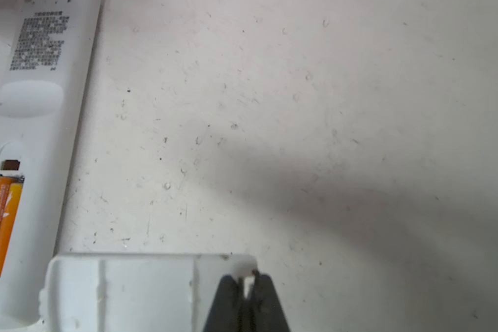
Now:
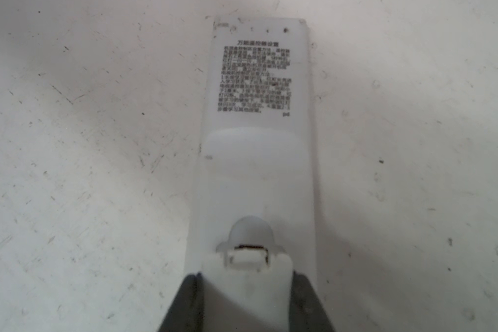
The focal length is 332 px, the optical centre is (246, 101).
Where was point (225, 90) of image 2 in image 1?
[17, 54]
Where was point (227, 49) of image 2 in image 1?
[26, 21]
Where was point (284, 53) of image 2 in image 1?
[64, 20]
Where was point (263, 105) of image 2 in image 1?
[38, 64]
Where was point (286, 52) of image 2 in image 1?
[66, 19]
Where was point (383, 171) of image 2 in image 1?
[128, 98]
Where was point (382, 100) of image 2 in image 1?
[137, 42]
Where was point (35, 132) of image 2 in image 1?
out of view
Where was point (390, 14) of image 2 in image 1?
out of view
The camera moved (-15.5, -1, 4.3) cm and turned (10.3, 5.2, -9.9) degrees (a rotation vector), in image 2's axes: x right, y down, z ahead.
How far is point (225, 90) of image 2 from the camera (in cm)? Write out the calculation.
Same point in image 1: (17, 54)
Lens distortion: small
Without the rotation = (17, 54) rotated by (-10.3, -5.2, 9.9) degrees = (-18, 69)
Shift in x = -18 - 225 = -243 px
Pixels from centre = -18 - 246 = -264 px
Depth = (focal length * move right - pixels from centre * move ahead) / shift = (332 * (-15.5) - (-264) * 4.3) / (-243) = (-5146 - (-1135.2)) / (-243) = -4010.8 / (-243) = 16.5 cm
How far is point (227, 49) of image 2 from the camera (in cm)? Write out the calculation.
Same point in image 1: (26, 21)
Lens distortion: small
Without the rotation = (26, 21) rotated by (-10.3, -5.2, 9.9) degrees = (2, 39)
Shift in x = 2 - 227 = -225 px
Pixels from centre = 2 - 246 = -244 px
Depth = (focal length * move right - pixels from centre * move ahead) / shift = (332 * (-15.5) - (-244) * 4.3) / (-225) = (-5146 - (-1049.2)) / (-225) = -4096.8 / (-225) = 18.2 cm
